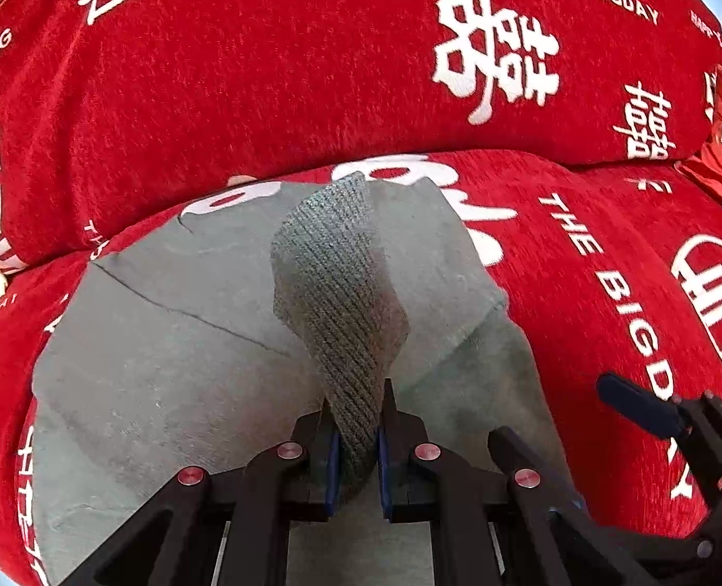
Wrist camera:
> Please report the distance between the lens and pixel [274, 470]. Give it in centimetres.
6.8
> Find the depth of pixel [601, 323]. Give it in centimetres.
19.4
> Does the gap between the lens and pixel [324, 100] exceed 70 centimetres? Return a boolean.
False
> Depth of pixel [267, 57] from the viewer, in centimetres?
25.6
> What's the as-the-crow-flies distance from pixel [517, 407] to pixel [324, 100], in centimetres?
33.1
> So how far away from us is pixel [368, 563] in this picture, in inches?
4.6
